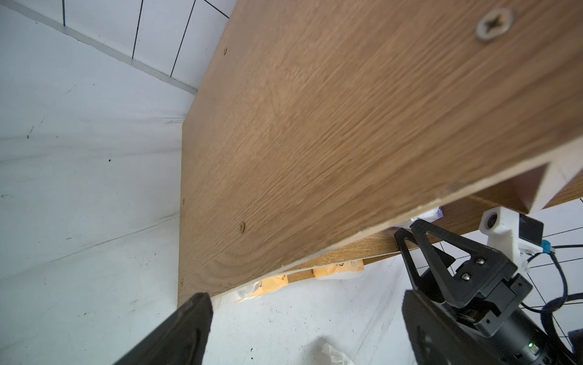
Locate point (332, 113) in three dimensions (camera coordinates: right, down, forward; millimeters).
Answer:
(17, -32, 101)

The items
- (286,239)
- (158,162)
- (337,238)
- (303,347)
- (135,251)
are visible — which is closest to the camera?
(337,238)

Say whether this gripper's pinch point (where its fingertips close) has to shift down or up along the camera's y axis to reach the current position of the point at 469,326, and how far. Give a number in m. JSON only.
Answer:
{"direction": "down", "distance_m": 0.058}

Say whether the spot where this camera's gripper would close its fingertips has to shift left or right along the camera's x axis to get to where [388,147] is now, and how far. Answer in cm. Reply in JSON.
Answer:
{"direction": "right", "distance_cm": 3.4}

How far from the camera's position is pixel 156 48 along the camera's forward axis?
34.4 cm

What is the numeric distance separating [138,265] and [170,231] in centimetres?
4.7

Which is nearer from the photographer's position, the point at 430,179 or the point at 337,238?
the point at 430,179

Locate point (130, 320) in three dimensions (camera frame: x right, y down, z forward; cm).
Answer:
(-16.9, 12.9, 20.4)

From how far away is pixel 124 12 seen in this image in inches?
11.87

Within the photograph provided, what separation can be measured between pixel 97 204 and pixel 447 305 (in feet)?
1.20

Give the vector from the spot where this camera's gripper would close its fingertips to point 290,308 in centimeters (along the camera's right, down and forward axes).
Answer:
(-1.4, 13.6, 22.9)

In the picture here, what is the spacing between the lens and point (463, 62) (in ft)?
0.21

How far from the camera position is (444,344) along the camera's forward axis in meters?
0.07

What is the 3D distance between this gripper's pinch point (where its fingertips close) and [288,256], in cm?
2.0

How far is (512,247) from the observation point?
198mm

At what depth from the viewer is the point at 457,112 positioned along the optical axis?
6.4 cm

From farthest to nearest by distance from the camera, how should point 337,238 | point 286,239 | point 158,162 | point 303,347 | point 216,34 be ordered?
1. point 216,34
2. point 303,347
3. point 158,162
4. point 286,239
5. point 337,238

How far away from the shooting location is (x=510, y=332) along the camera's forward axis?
6.20 inches

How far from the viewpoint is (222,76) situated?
0.23 metres

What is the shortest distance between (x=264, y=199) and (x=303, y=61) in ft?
0.27

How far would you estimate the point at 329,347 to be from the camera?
1.073 ft

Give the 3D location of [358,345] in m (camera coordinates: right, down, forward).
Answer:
(0.113, 0.289, 0.387)

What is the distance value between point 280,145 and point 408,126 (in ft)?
0.25

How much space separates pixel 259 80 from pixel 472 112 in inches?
5.63

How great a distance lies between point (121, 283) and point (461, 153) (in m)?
0.30

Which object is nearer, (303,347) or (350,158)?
(350,158)

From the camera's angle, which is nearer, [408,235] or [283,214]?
[283,214]
